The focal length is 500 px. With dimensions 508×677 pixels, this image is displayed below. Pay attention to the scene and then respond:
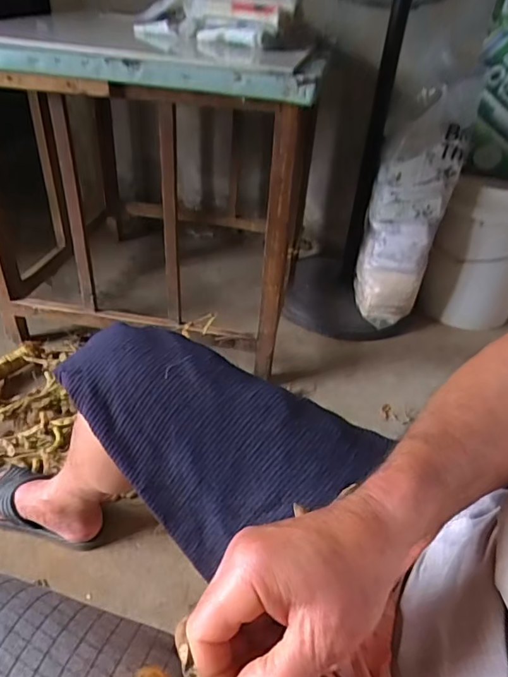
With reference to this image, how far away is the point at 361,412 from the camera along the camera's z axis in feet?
3.633

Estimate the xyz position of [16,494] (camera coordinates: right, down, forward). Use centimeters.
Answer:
(-36.7, 24.1, 77.8)

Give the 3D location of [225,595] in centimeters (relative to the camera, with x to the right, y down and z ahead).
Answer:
(-1.4, 12.8, 25.0)

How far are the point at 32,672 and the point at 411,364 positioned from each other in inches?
44.80

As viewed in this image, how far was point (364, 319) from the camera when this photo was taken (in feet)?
4.380

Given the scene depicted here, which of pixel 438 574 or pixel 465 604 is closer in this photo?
pixel 465 604

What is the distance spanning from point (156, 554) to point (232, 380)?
45.9 centimetres

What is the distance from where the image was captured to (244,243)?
174.5 cm

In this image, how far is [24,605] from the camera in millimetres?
293

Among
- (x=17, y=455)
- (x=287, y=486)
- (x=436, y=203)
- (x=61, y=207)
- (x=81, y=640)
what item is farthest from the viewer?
(x=61, y=207)

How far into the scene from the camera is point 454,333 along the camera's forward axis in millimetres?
1377

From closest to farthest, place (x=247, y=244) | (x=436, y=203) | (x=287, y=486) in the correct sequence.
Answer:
(x=287, y=486) < (x=436, y=203) < (x=247, y=244)

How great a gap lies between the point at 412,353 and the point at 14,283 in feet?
3.237

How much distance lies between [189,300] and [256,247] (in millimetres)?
421

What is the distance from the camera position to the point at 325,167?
1.500 meters

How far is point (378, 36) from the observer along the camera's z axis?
1326 mm

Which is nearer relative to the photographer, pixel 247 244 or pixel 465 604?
pixel 465 604

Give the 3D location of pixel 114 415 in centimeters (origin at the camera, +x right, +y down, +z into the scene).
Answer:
(-12.5, 6.9, 45.0)

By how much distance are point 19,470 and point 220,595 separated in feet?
2.364

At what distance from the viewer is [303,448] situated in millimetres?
441

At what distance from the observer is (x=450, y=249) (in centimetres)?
134.1

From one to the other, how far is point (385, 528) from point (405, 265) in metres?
1.055
